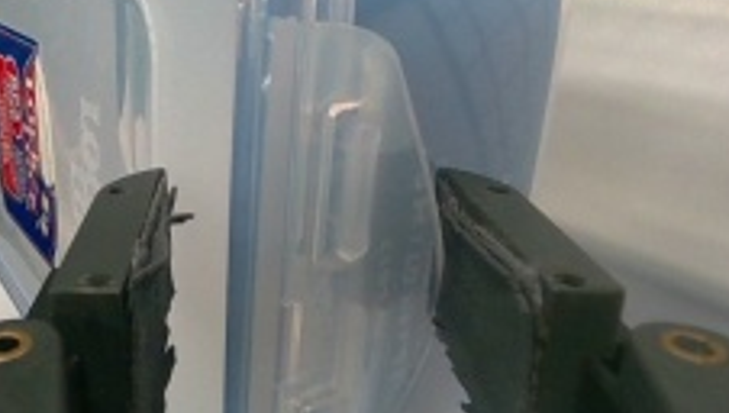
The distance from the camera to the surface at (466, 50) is 0.105 metres.
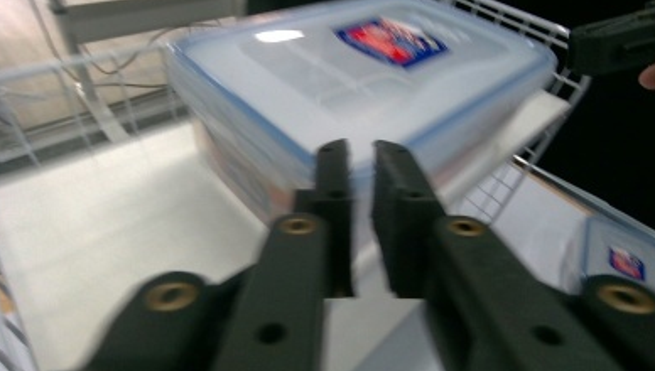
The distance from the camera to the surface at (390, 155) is 0.103 metres.
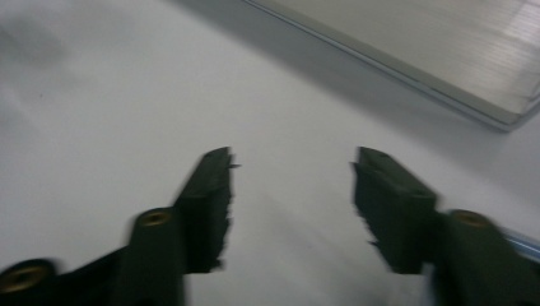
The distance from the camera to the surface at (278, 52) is 0.226 metres.
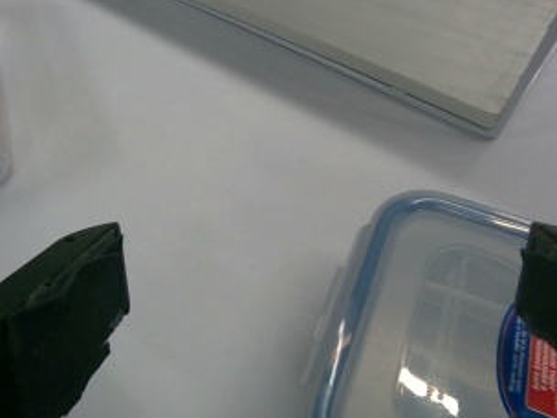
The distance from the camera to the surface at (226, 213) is 0.189 metres.
